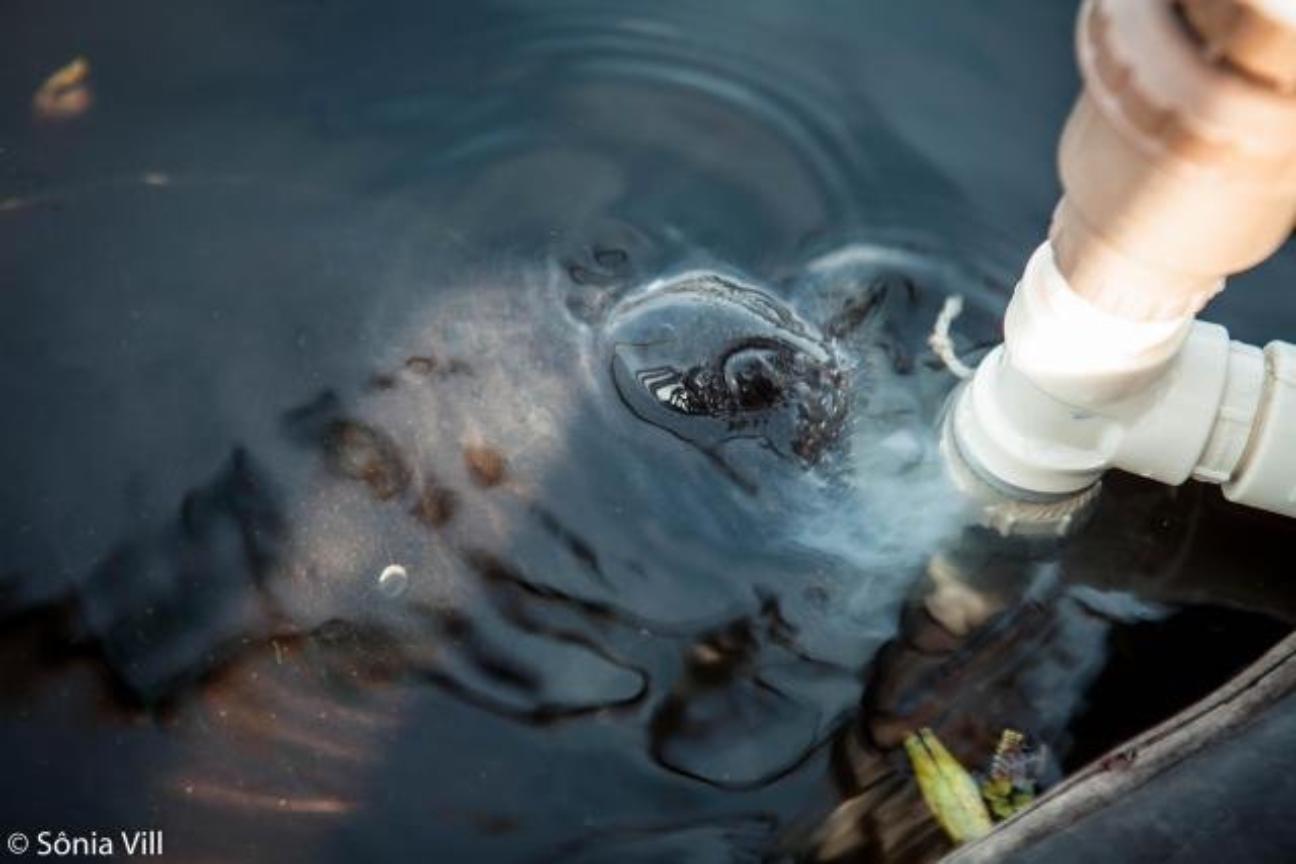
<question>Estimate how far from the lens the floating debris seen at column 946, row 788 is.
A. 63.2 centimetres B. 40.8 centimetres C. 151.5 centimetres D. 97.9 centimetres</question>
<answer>A</answer>
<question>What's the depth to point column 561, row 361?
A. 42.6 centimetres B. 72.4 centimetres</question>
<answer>B</answer>
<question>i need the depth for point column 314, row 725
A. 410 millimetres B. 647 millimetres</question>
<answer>B</answer>
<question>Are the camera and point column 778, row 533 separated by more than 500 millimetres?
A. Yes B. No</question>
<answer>A</answer>
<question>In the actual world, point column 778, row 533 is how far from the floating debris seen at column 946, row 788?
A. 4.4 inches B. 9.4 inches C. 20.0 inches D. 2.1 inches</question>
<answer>A</answer>
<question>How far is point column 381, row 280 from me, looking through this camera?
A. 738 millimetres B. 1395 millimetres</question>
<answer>A</answer>
